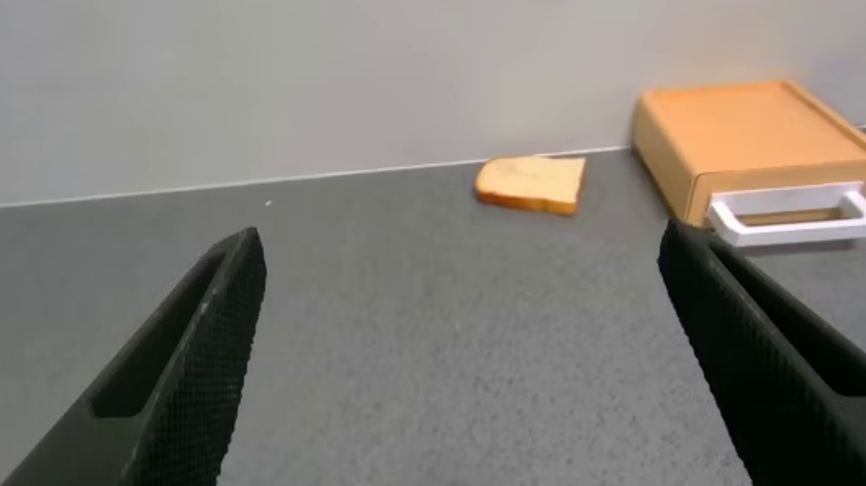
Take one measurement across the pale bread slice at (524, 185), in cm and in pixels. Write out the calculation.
Real size: about 13.0 cm
Edge pixels: (475, 185), (580, 185)
Size in pixels = 580 - 475 = 105 px
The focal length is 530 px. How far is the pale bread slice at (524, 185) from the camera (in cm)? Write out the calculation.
Distance from the camera = focal length * real size / size in pixels = 530 * 13.0 / 105 = 65.6 cm
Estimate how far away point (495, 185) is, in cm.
68.0
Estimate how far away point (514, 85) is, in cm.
70.6
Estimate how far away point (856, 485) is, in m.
0.067
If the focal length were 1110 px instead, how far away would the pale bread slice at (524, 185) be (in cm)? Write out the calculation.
Distance from the camera = focal length * real size / size in pixels = 1110 * 13.0 / 105 = 137.4 cm
